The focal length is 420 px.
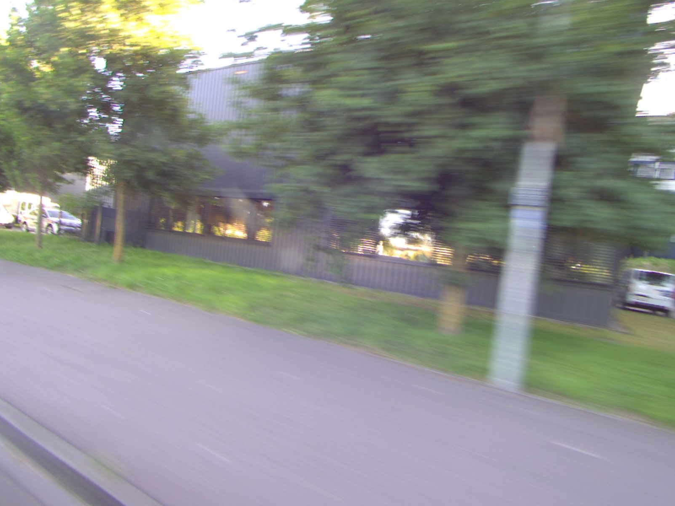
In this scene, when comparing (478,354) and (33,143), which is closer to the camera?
(478,354)

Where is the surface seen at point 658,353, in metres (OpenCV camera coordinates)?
(5.66, 1.72, 7.29)

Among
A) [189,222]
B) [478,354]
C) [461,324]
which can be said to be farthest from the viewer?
[189,222]

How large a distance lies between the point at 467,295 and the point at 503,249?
24.8 ft

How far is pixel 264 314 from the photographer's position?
24.9ft

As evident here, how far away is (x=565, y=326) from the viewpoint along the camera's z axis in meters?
9.92

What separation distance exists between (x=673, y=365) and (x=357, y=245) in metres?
5.03

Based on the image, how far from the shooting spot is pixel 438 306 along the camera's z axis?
1109cm

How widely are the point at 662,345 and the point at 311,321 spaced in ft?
22.7

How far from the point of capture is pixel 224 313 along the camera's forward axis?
7.64m

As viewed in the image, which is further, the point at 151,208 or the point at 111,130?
the point at 151,208

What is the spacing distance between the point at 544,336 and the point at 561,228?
2924 mm

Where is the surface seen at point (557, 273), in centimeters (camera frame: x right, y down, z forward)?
(668, 60, 1257)

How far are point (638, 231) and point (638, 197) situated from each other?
455mm

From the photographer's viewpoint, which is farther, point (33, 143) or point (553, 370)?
point (33, 143)

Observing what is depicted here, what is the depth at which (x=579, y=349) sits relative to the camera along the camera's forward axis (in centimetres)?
666

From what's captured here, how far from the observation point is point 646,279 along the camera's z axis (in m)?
19.5

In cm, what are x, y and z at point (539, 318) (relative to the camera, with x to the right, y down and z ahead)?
(528, 164, 1082)

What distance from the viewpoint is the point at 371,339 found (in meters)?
6.39

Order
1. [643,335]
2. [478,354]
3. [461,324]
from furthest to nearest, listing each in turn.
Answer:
[643,335], [461,324], [478,354]

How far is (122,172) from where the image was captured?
1006cm

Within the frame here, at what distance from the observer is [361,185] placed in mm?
5939

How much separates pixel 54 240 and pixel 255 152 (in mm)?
15350
